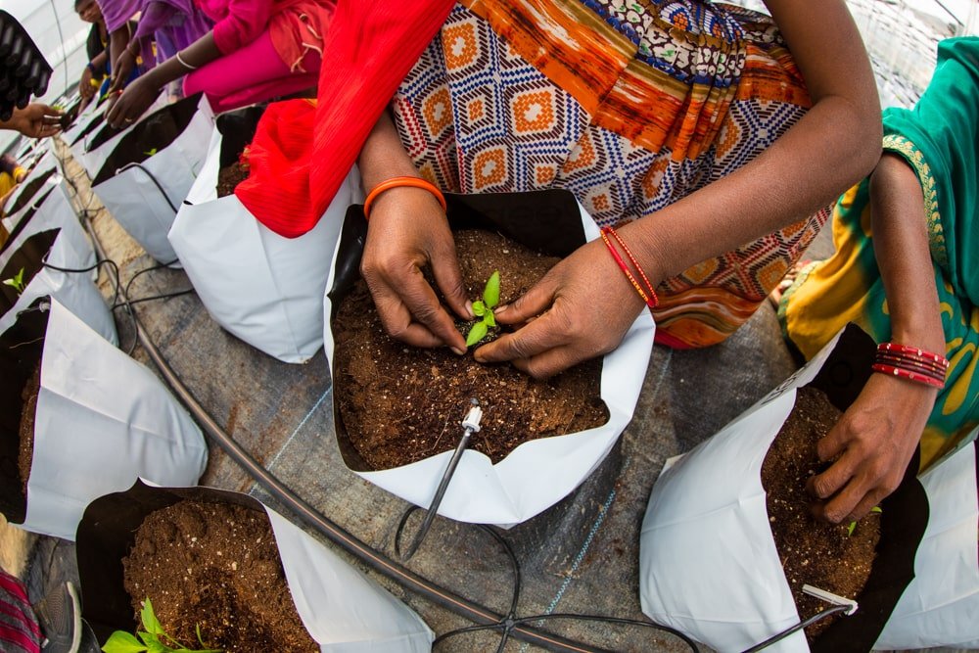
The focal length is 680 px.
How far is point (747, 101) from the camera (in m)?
0.598
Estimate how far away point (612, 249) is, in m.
0.550
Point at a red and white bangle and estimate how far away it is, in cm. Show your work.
Location: (625, 269)
Endpoints: (603, 227), (656, 305)
Apparent span = sqrt((656 - 603)**2 + (305 - 227)**2) = 94 px
True span ~ 7.7 cm
Distance from the camera = focal length * true span / apparent span = 680 * 7.7 / 94 = 55.7 cm
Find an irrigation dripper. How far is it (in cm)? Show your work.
Location: (445, 479)
Endpoints: (404, 559), (479, 402)
Apparent span = sqrt((479 - 404)**2 + (559 - 402)**2) = 174 px
True span ~ 13.6 cm
Distance from the camera = focal length * true span / apparent span = 680 * 13.6 / 174 = 53.1 cm
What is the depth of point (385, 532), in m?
0.733
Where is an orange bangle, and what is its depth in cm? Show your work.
Location: (402, 183)
Endpoints: (367, 194), (441, 191)
Apparent span = sqrt((441 - 367)**2 + (194 - 191)**2) = 74 px
True span ~ 6.3 cm
Distance from the camera = focal length * true span / apparent span = 680 * 6.3 / 74 = 57.9 cm
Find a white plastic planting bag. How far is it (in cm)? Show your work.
Location: (533, 457)
Endpoints: (503, 196), (509, 525)
Apparent span = sqrt((509 - 503)**2 + (525 - 196)**2) = 329 px
True span ~ 26.5 cm
Distance from the camera = focal length * true span / apparent span = 680 * 26.5 / 329 = 54.8 cm
